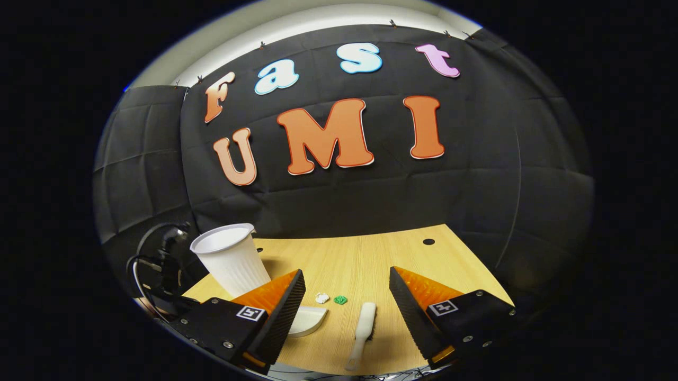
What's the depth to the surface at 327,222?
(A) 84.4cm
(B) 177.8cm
(A)
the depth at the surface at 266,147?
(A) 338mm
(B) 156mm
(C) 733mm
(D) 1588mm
(C)
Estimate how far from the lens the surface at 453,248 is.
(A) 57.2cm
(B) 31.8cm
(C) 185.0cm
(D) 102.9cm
(A)
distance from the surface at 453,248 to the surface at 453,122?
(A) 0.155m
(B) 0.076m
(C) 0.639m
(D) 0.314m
(C)
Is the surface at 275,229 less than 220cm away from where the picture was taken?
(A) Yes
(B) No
(A)
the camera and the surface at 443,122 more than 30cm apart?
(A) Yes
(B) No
(A)
